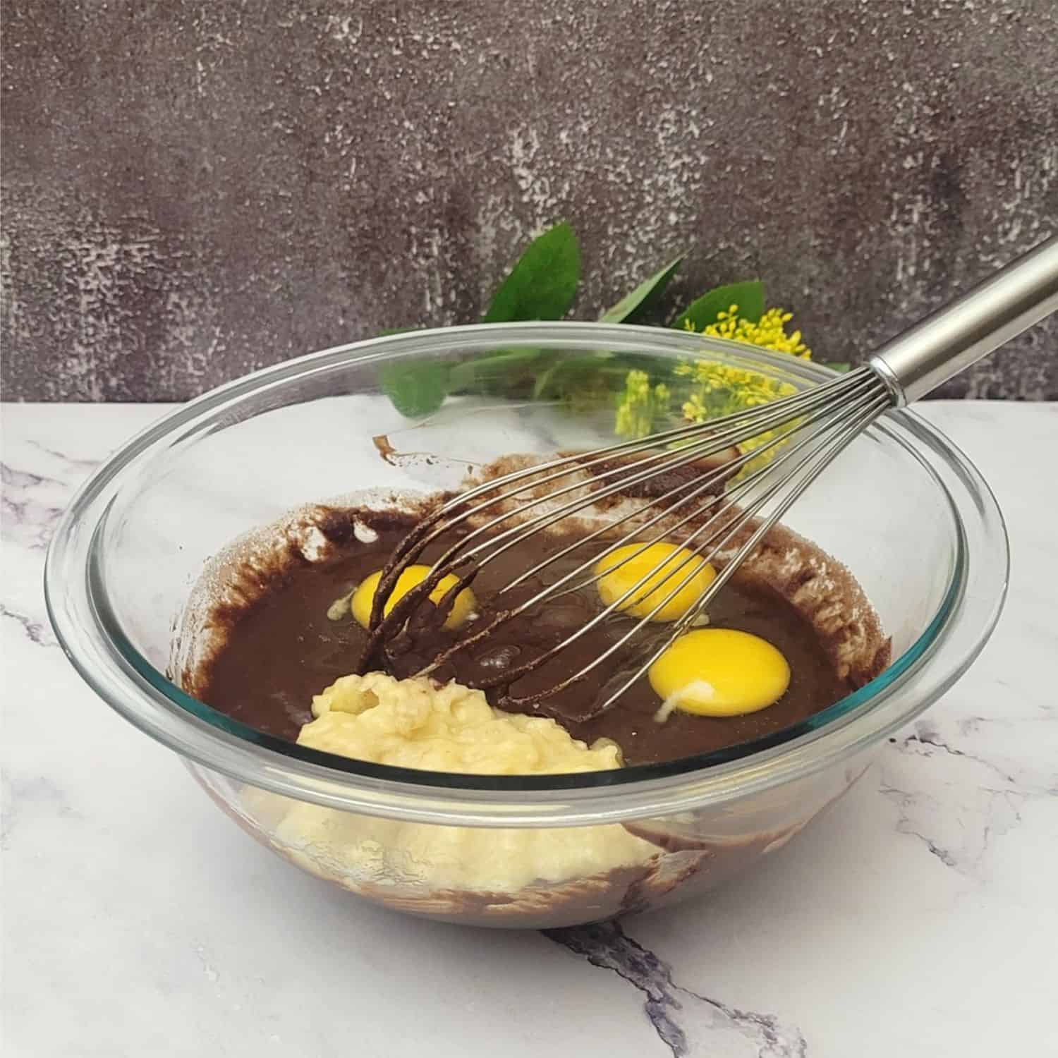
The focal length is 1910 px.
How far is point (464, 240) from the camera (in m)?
0.746
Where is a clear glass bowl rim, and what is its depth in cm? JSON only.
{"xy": [459, 789], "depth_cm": 44.2}
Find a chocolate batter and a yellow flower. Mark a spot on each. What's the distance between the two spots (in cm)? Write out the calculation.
Chocolate batter: pixel (324, 647), depth ≈ 57.2 cm
Yellow flower: pixel (717, 383), depth ≈ 62.2 cm
Offset in the image plane ≈ 14.8 cm
Depth offset = 62.2 − 57.2 = 5.0 cm
Distance = √(offset in the image plane² + depth offset²) = √(14.8² + 5.0²) = 15.6 cm
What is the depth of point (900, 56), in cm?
69.7
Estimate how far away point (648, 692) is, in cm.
54.9
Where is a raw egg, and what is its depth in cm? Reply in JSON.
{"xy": [719, 674], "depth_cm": 54.8}
